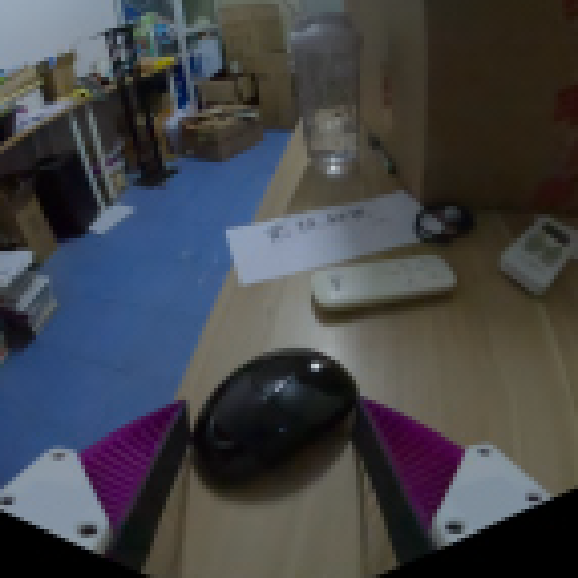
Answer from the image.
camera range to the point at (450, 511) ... 7.0 cm
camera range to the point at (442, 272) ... 27.7 cm
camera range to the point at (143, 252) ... 164.3 cm
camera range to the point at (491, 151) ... 32.0 cm
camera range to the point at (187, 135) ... 243.9 cm
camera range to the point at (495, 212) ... 36.8 cm
